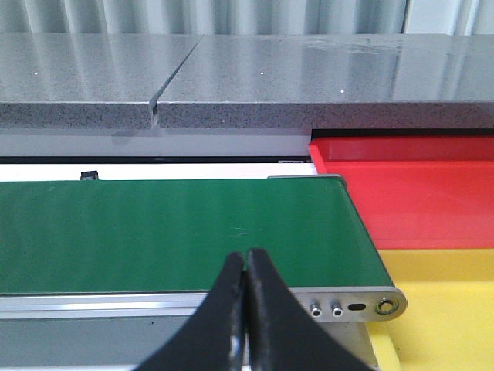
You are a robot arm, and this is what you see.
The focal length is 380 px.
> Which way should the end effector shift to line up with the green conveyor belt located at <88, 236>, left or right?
Left.
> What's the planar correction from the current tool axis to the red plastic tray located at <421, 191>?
21.9 cm right; 11.8 cm down.
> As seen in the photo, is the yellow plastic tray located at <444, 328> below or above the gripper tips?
Below.
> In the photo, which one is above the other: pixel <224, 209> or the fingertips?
Pixel <224, 209>.
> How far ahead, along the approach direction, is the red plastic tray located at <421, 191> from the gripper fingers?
Roughly 35.4 cm.
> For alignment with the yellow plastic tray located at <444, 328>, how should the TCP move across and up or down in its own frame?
15.5 cm right; 14.9 cm down.
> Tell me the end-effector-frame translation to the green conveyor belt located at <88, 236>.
12.7 cm left; 7.8 cm down; 16.6 cm forward.
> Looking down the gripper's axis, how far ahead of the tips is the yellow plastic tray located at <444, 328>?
Roughly 14.6 cm.
